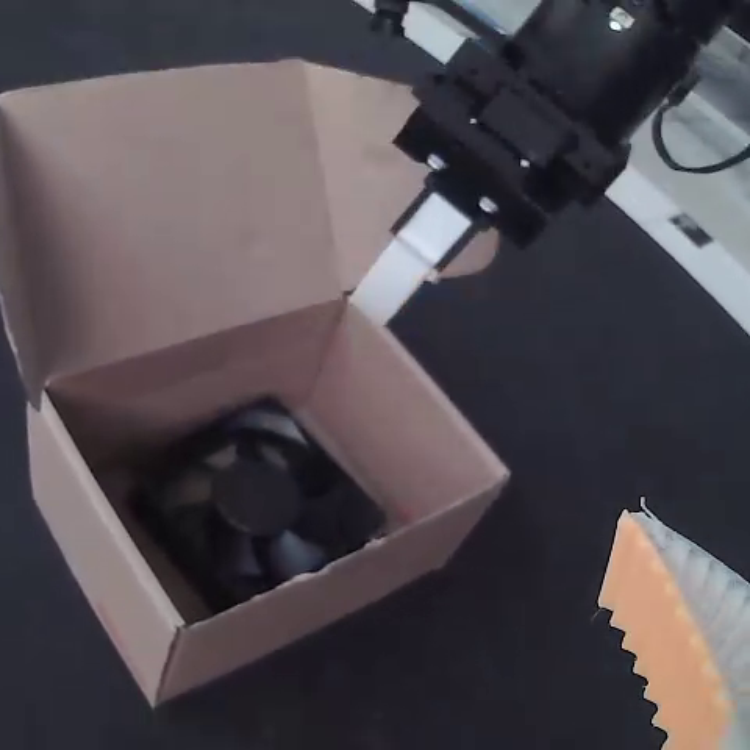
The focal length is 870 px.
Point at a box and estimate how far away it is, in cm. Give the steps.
Location: (178, 222)
Opposite edges: (167, 72), (308, 631)
Span in pixels = sqrt((308 - 167)**2 + (631 - 72)**2) = 577 px
Real span ~ 26.4 cm
Distance = focal length * real span / span in pixels = 870 * 26.4 / 577 = 39.8 cm
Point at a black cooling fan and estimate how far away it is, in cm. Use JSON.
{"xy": [252, 508], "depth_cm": 39.1}
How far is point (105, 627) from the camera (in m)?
0.37
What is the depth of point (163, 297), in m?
0.38
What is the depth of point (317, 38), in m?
0.88
